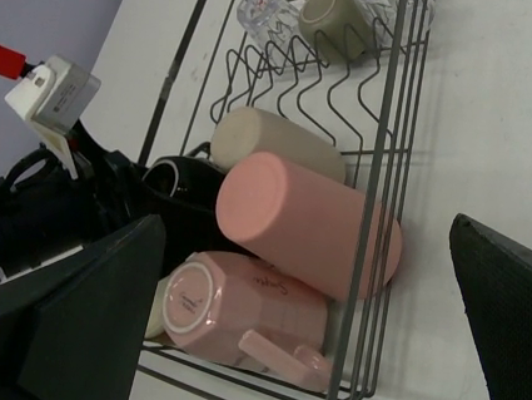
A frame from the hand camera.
Looking from the bottom of the picture upward, is the pink mug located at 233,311 seen later than the pink cup located at 294,217?
A: yes
B: no
B
Camera's-eye view: which sideways move, right or left, would carry the gripper clear of the pink mug?
A: right
B: left
A
